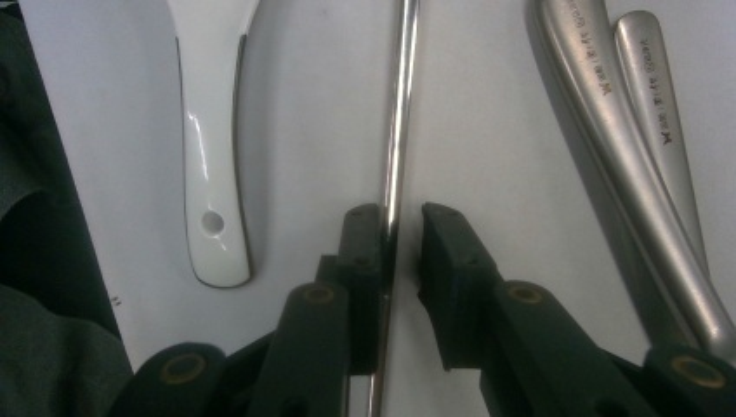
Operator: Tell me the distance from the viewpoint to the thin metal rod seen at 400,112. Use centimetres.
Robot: Approximately 11.0 centimetres
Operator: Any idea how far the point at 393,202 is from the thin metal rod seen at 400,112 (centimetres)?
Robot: Approximately 2.6 centimetres
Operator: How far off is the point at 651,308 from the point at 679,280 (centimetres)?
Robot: Approximately 1.1 centimetres
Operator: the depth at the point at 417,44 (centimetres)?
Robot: Approximately 11.0 centimetres
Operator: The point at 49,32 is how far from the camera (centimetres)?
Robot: Approximately 11.4 centimetres
